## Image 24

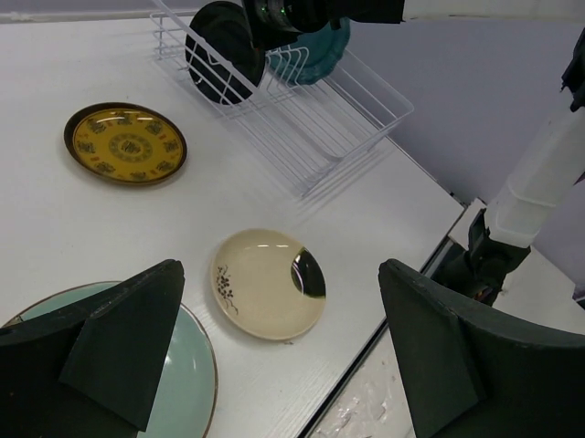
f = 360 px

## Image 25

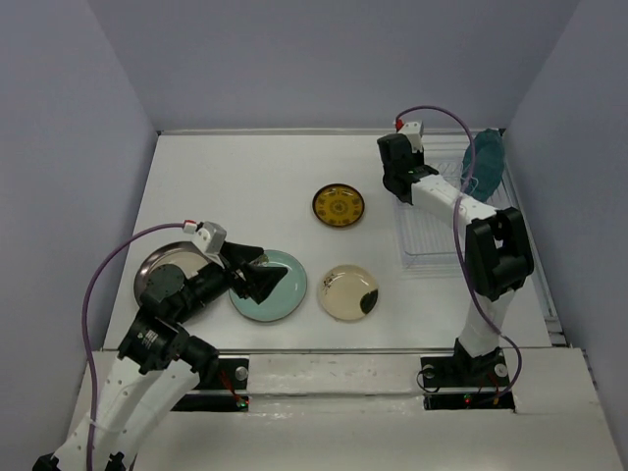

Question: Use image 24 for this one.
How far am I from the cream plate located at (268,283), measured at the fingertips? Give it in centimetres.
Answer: 31.4 cm.

